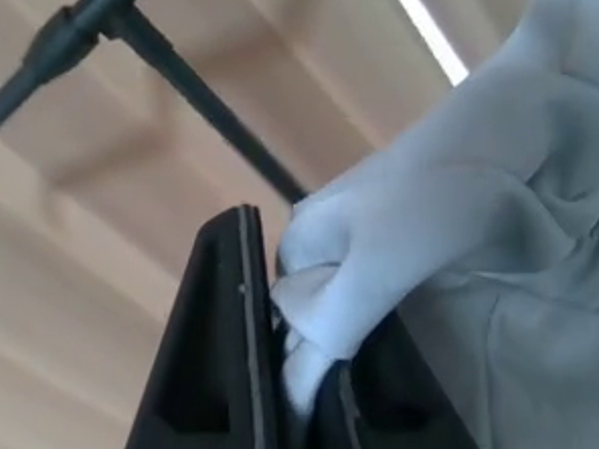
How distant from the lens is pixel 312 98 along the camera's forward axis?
781 mm

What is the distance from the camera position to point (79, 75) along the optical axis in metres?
0.682

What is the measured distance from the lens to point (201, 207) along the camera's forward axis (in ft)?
2.670

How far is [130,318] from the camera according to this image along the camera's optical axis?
92.2 cm

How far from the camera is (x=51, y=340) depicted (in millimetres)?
881

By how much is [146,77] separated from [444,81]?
31.9 cm

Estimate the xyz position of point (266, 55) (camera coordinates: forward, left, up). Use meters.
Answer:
(0.734, 0.041, 0.184)

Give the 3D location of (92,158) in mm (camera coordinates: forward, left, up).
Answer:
(718, 232, 73)

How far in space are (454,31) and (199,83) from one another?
1.043 feet

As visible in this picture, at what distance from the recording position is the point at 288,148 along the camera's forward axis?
2.581 ft

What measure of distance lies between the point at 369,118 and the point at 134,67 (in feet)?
0.930

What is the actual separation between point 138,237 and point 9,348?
10.98 inches

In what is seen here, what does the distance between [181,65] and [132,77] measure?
0.211 metres

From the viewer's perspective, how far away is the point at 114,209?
0.748m

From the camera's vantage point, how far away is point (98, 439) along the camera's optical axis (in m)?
1.053

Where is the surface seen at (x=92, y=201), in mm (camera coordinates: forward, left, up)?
(728, 236, 27)

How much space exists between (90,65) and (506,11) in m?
0.429

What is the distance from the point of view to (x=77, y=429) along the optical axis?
1.028 metres
